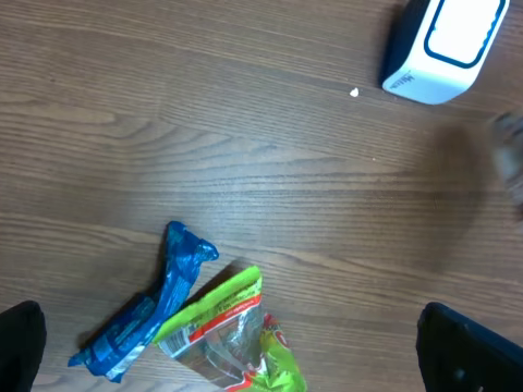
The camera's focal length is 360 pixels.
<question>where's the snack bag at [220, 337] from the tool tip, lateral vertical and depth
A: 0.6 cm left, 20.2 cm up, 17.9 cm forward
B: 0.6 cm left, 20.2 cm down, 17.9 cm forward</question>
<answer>B</answer>
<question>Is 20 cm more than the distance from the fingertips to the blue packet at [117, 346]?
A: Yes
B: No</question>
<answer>B</answer>
